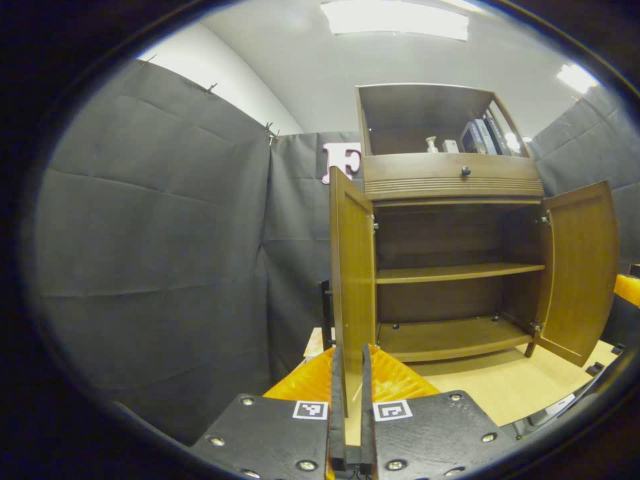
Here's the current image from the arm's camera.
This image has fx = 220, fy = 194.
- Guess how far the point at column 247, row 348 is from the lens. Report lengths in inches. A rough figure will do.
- 17 inches
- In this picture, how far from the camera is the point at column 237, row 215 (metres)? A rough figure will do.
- 0.50 metres
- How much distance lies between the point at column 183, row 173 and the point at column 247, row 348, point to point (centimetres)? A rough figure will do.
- 47 centimetres
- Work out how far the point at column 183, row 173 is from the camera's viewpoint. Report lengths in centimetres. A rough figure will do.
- 37 centimetres
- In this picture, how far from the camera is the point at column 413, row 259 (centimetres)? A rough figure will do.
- 43 centimetres
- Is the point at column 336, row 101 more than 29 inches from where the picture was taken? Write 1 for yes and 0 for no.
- 1
